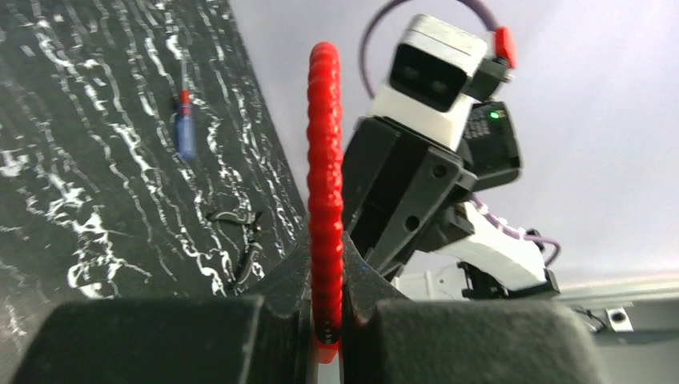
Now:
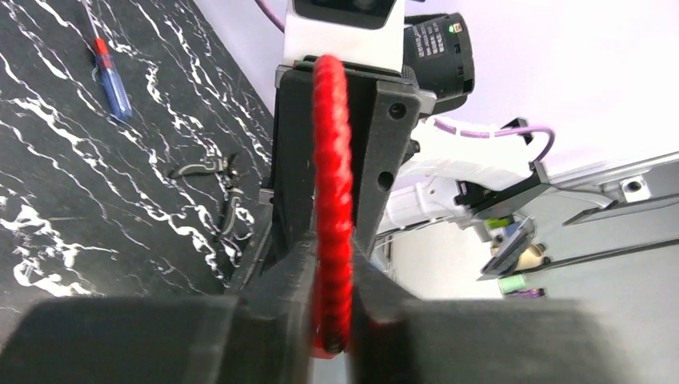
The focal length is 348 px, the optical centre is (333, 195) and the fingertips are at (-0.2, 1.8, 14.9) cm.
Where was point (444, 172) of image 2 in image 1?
[477, 259]
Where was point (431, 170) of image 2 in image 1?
[468, 254]
